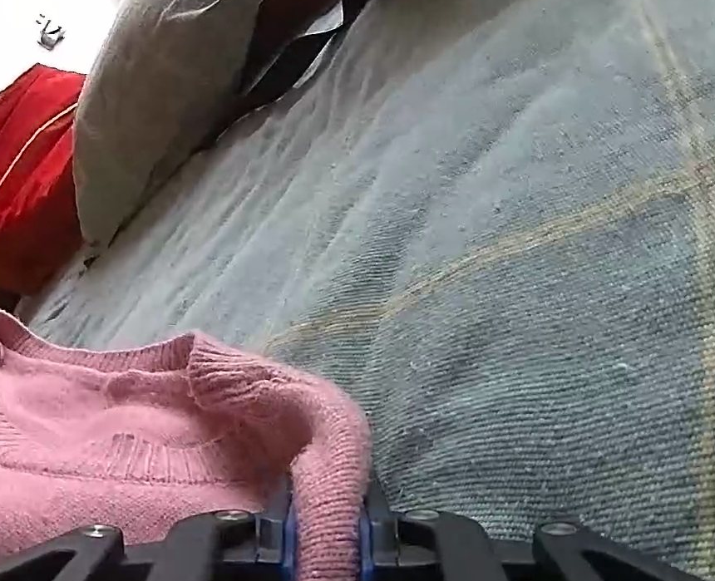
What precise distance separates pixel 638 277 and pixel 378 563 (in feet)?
0.257

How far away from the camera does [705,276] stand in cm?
10.8

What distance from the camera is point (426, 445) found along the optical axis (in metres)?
0.135

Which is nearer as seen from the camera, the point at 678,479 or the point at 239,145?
the point at 678,479

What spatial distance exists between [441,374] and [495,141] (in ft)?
0.281

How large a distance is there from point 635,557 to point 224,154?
1.579ft

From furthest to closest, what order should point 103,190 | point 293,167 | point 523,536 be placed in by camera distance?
point 103,190, point 293,167, point 523,536

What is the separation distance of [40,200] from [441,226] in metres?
0.954

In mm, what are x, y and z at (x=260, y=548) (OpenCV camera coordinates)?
(-16, 43, 96)

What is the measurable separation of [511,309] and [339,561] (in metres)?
0.071

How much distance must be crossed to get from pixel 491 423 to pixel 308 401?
43 mm

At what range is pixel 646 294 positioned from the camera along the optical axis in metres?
0.116

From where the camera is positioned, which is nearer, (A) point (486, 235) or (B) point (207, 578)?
(B) point (207, 578)

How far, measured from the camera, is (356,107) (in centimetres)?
32.3

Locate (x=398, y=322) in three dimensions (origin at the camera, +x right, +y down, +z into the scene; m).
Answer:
(0.011, 0.009, 0.172)

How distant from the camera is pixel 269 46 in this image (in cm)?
61.9

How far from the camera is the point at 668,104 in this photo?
0.145 m

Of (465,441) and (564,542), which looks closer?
(564,542)

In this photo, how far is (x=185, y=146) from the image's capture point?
65.1cm

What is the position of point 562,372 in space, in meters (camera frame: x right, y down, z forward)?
(0.042, 0.016, 0.120)

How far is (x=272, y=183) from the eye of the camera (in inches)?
14.18

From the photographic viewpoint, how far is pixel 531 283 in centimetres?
14.3

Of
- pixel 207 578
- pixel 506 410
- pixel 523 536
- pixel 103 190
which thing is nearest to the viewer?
pixel 207 578
